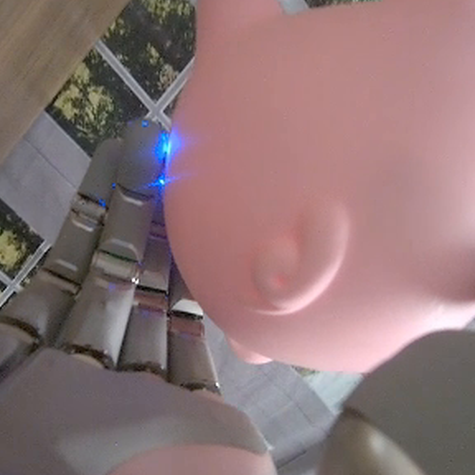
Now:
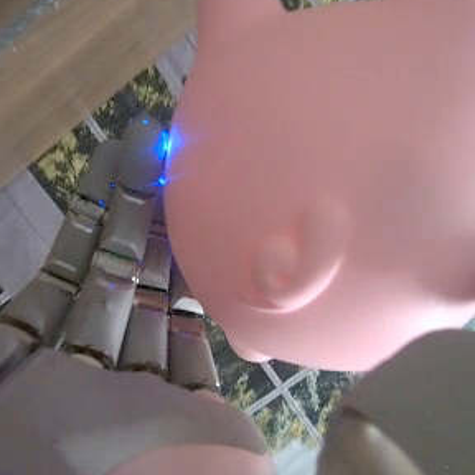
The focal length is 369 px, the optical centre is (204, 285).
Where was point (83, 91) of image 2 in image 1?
[89, 11]
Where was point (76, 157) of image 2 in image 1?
[92, 90]
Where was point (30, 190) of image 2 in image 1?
[51, 133]
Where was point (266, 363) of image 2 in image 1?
hidden
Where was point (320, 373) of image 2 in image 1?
hidden
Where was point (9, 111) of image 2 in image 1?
[14, 50]
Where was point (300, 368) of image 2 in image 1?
hidden
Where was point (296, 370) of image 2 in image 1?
hidden
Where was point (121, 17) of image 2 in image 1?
out of view
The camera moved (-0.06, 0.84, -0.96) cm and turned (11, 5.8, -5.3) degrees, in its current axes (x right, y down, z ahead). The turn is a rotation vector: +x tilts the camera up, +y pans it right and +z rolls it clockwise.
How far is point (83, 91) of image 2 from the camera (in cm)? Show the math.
Same point in image 1: (89, 11)
Lens distortion: small, but non-square pixels can throw off triangulation
Depth ≈ 42.5 cm
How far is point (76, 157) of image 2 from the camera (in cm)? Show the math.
Same point in image 1: (92, 90)
Lens distortion: small, but non-square pixels can throw off triangulation
Depth ≈ 52.3 cm
